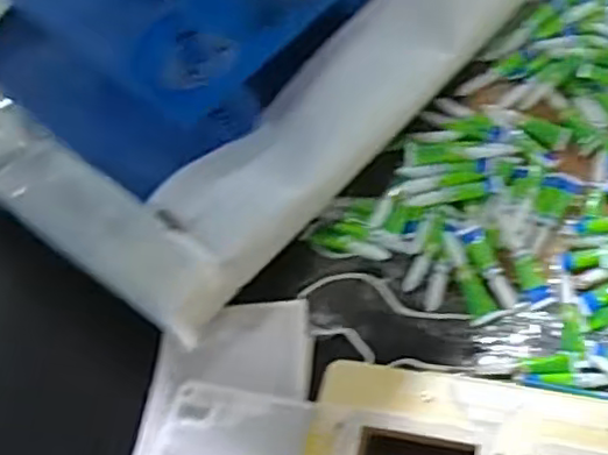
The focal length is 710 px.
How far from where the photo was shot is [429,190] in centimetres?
61.1

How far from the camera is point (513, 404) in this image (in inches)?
19.10

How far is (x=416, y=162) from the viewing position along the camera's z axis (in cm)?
62.0

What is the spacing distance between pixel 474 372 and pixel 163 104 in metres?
0.317

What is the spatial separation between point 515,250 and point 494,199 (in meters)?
0.054

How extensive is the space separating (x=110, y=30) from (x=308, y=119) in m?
0.163

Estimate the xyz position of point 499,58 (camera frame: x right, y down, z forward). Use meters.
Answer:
(0.184, -0.159, 0.656)

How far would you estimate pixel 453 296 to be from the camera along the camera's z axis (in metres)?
0.574

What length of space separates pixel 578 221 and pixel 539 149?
0.089 m

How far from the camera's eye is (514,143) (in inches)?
24.44

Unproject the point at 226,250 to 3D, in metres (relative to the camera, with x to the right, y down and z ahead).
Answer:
(-0.053, 0.018, 0.567)

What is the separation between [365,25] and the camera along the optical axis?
24.19 inches

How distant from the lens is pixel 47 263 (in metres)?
0.700

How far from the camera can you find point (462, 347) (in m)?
0.558

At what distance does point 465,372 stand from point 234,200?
22.3 centimetres

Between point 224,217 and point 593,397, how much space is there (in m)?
0.311

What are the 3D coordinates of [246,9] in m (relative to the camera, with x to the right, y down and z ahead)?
(-0.038, -0.168, 0.591)

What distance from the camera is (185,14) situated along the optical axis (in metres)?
0.575
